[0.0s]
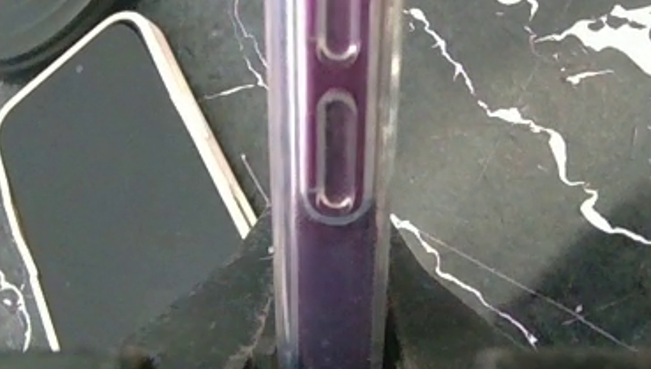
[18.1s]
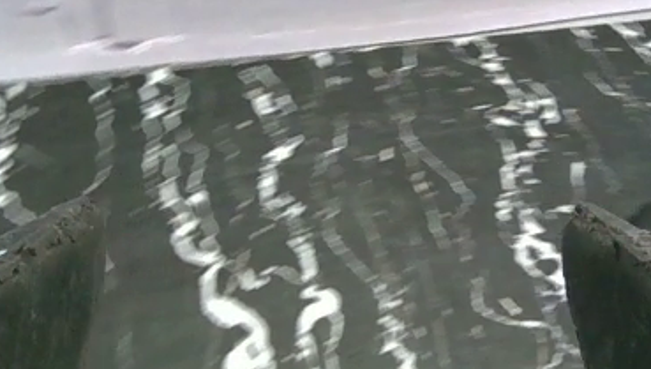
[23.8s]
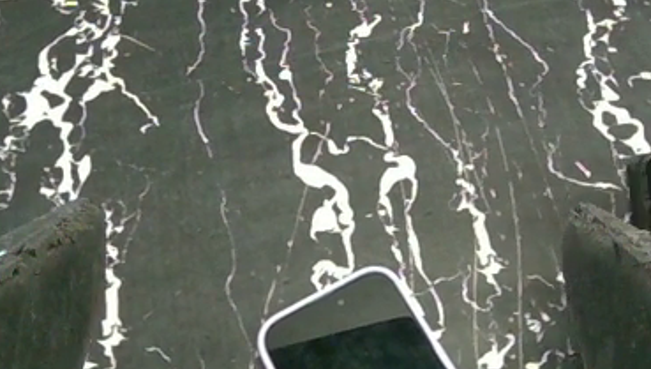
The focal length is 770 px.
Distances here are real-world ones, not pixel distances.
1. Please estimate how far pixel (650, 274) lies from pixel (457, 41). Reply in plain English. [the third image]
The 3D distance between pixel (650, 274) and pixel (457, 41) comes to 36 cm.
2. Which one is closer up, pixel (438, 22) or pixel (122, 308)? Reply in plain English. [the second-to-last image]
Between pixel (122, 308) and pixel (438, 22), the nearer to the camera turns out to be pixel (122, 308).
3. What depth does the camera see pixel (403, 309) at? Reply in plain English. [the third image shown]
The range from the camera to pixel (403, 309) is 37 cm.
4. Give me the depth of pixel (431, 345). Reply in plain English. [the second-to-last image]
The range from the camera to pixel (431, 345) is 39 cm.
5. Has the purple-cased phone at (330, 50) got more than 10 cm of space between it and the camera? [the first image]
no
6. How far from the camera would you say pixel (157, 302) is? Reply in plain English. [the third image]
The depth of pixel (157, 302) is 39 cm.
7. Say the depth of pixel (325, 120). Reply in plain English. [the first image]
The scene depth at pixel (325, 120) is 6 cm.
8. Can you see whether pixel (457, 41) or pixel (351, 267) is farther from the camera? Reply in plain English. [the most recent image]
Between pixel (457, 41) and pixel (351, 267), the greater distance from the camera belongs to pixel (457, 41).
